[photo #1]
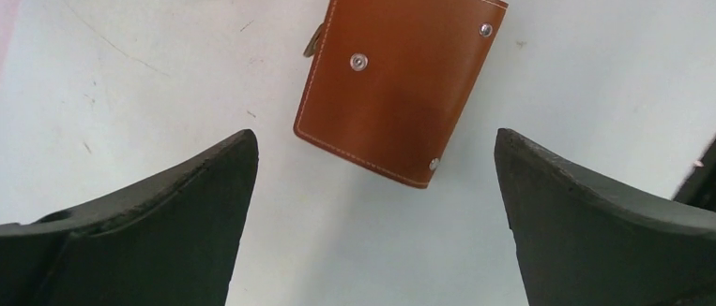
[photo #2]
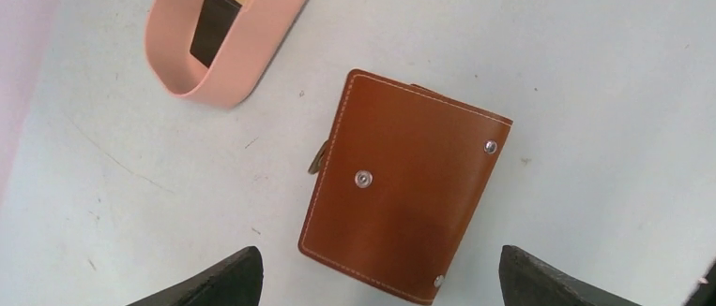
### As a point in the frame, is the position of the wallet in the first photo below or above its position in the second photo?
above

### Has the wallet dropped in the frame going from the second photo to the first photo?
no

